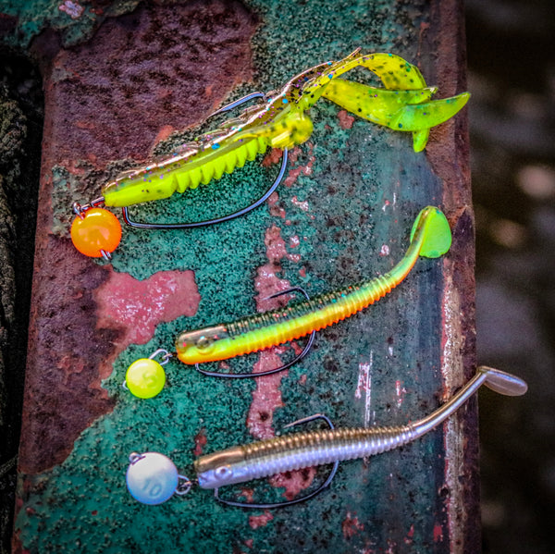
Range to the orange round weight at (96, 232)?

approximately 19cm

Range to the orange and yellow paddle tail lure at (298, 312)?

approximately 19cm

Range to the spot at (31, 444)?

approximately 19cm

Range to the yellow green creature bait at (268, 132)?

approximately 19cm

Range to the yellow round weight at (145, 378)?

approximately 18cm

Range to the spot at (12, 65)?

approximately 22cm

